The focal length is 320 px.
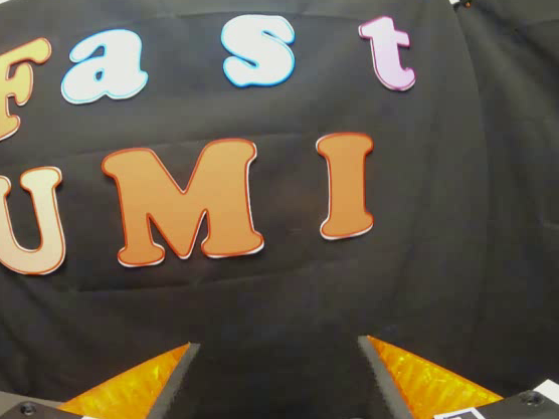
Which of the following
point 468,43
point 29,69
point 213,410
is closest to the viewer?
point 29,69

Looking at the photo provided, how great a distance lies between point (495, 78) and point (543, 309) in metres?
1.04

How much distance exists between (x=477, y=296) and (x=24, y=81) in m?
1.73

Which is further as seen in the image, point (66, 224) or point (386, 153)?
point (386, 153)

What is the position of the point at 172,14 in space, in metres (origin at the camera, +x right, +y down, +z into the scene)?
(-0.289, -0.605, 0.685)

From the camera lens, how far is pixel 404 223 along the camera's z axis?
0.93 m

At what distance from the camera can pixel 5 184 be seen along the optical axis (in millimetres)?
616

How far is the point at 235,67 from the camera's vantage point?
0.75m

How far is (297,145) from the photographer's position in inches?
31.94

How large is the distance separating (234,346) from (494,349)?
1.04 m

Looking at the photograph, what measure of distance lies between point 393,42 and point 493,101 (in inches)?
18.72

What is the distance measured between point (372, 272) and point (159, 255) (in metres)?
0.60

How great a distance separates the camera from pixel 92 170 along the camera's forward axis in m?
0.68

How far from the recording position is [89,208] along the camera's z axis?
27.19 inches

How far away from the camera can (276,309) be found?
0.84 meters

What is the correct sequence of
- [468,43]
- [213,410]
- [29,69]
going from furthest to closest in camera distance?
[468,43] > [213,410] > [29,69]

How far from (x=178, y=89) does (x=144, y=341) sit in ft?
2.48

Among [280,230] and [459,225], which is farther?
[459,225]

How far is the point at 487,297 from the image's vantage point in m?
1.02

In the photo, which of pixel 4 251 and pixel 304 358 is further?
pixel 304 358

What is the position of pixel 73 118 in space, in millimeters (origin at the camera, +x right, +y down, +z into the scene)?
(-510, -260, 654)

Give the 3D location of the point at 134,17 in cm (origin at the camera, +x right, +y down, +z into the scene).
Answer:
(-39.3, -59.6, 65.7)

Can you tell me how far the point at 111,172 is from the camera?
2.268 feet
